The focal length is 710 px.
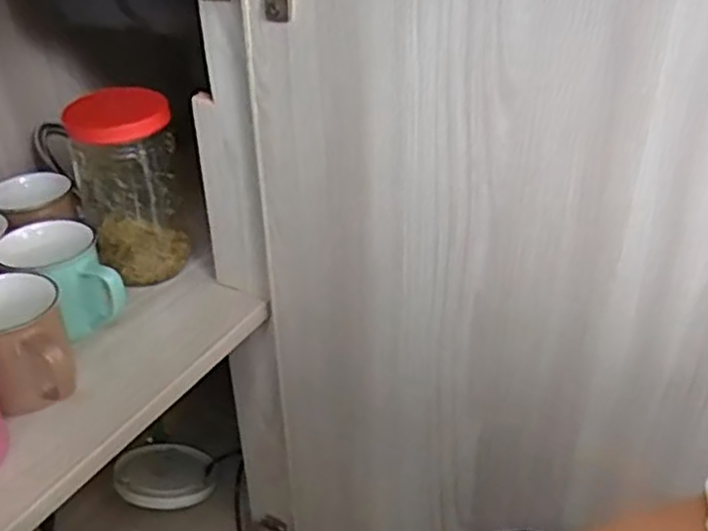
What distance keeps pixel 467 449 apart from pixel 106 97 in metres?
0.469

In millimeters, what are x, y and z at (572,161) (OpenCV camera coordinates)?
(140, -66, 467)

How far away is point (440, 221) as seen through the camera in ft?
1.769

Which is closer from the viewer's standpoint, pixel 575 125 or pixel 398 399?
pixel 575 125

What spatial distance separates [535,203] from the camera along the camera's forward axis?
493 millimetres

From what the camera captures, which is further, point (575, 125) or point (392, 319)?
point (392, 319)

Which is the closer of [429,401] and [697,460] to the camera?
[697,460]

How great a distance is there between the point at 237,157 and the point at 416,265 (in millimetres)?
192

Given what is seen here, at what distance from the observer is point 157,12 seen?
633 millimetres

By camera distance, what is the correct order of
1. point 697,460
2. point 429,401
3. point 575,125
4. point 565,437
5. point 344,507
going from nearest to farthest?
point 575,125 < point 697,460 < point 565,437 < point 429,401 < point 344,507

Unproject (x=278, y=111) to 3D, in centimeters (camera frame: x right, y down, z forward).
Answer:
(-6.0, -12.0, 56.6)

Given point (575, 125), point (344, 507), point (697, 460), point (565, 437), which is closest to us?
point (575, 125)

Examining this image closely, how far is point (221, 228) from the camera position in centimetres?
67.6

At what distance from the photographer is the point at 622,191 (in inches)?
18.14

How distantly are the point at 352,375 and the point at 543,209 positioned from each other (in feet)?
0.824

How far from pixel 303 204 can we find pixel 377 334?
0.435 ft

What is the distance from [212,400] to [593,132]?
0.843 meters

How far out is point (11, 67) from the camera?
78.8 centimetres

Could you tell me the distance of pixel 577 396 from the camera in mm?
551

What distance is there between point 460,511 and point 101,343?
14.63 inches

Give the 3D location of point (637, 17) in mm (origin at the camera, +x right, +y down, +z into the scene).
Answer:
(157, -137, 410)

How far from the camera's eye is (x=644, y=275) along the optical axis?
18.95 inches

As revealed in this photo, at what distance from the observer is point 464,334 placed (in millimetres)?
583
